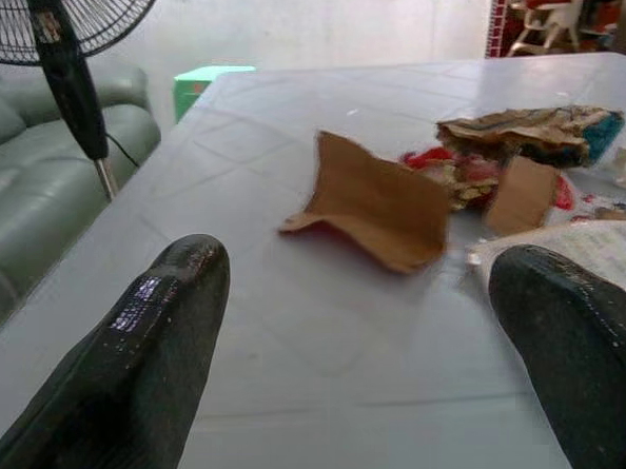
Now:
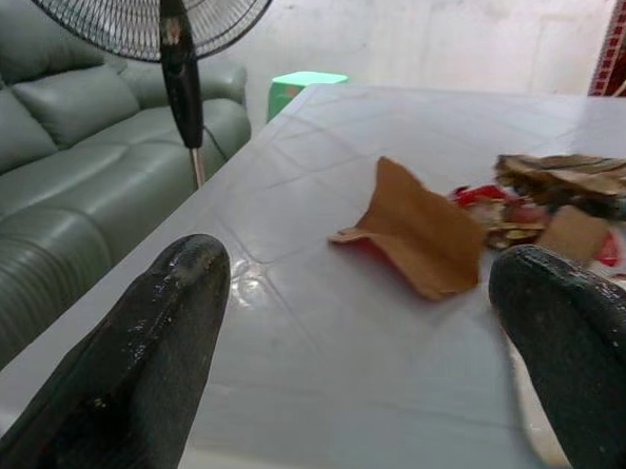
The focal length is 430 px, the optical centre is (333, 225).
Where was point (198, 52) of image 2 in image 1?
[85, 48]
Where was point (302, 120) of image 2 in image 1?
[220, 111]
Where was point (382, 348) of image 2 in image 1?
[366, 338]
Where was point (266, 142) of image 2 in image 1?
[182, 140]
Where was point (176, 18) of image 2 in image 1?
[51, 11]
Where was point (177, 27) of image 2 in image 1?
[54, 22]
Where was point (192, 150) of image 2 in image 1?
[97, 161]
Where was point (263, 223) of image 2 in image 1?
[200, 225]
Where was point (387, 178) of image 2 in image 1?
[332, 155]
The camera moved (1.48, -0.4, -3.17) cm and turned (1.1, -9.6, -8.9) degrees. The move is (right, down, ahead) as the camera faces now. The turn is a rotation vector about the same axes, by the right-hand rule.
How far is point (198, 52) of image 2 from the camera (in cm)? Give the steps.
In image 1: (85, 48)
Lens distortion: small
With the camera's turn undone = (85, 48) rotated by (-1.1, 9.6, 8.9) degrees = (201, 42)
Parallax in y = 42 - 52 = -10 px
Pixels from centre = 42 - 225 = -183 px
Depth = (focal length * move down - pixels from centre * move ahead) / parallax = (430 * (-0.4) - (-183) * (-3.17)) / (-10) = (-172 - 580.11) / (-10) = -752.11 / (-10) = 75.2 cm
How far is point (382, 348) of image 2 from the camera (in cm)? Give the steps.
In image 1: (366, 338)
Lens distortion: small
With the camera's turn undone = (366, 338) rotated by (-1.1, 9.6, 8.9) degrees = (421, 359)
Parallax in x = 421 - 382 = 39 px
Pixels from centre = 421 - 333 = 88 px
Depth = (focal length * move right - pixels from centre * move ahead) / parallax = (430 * 1.48 - 88 * (-3.17)) / 39 = (636.4 - (-278.96)) / 39 = 915.36 / 39 = 23.5 cm
